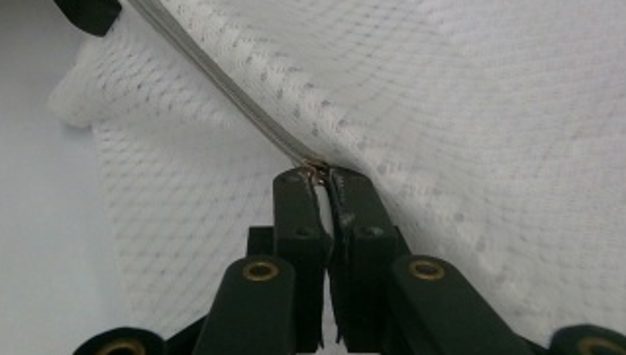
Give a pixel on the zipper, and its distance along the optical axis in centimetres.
(222, 83), 13 centimeters
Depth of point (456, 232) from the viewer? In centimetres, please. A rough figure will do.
The depth is 10 centimeters.
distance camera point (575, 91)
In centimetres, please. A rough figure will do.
Looks like 14 centimeters.
